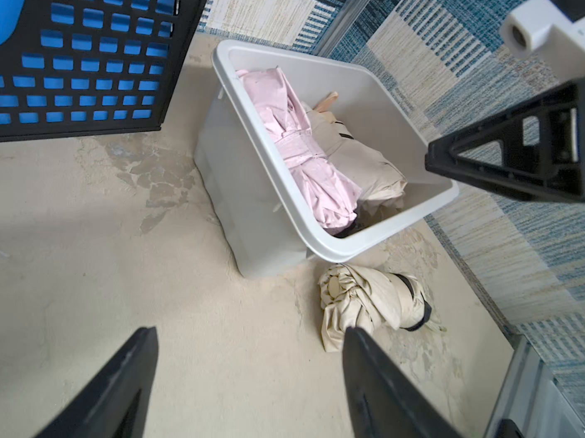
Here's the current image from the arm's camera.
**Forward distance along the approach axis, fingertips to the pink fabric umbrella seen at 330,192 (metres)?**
0.140 metres.

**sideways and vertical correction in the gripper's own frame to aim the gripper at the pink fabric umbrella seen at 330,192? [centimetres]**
6.4 centimetres right, then 2.3 centimetres down.

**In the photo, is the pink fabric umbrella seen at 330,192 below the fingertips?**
No.

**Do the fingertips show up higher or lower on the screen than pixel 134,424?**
Higher.

